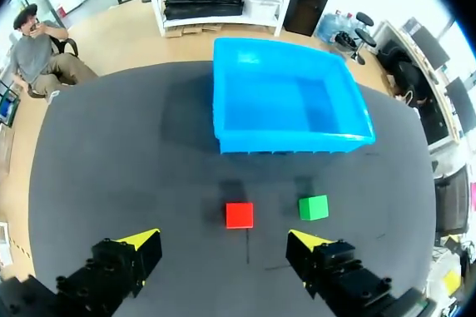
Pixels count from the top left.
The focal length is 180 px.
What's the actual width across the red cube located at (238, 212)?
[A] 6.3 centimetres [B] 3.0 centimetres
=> B
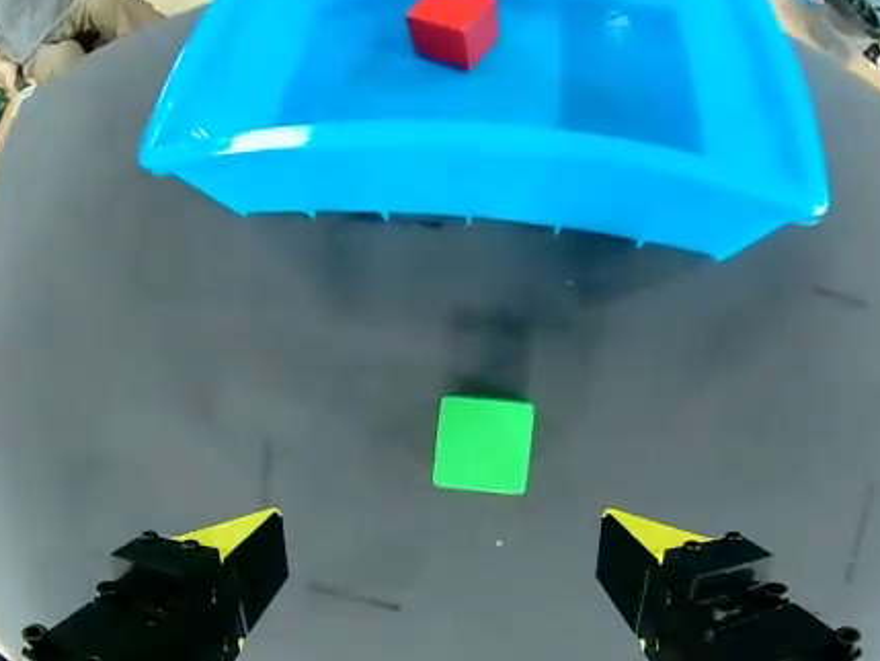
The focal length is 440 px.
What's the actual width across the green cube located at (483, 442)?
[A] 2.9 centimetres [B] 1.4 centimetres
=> A
